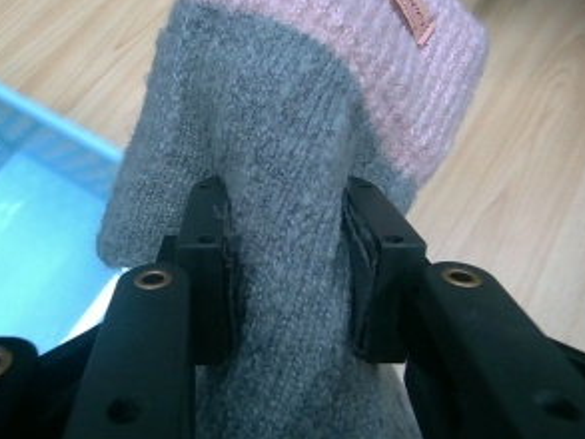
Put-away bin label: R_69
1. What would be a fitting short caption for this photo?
Gripper grasping a grey and pink knit
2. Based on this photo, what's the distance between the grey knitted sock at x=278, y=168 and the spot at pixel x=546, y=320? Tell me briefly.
Estimated: 9.4 in.
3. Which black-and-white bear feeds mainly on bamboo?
The giant panda
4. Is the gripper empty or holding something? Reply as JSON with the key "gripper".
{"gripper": "holding something"}
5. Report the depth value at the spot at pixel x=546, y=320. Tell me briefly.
Approximately 10.5 in.
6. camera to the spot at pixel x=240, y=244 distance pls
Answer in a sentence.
That's 3.7 in.
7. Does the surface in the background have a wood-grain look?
Yes, it does
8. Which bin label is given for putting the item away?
The put-away bin label is R_69.
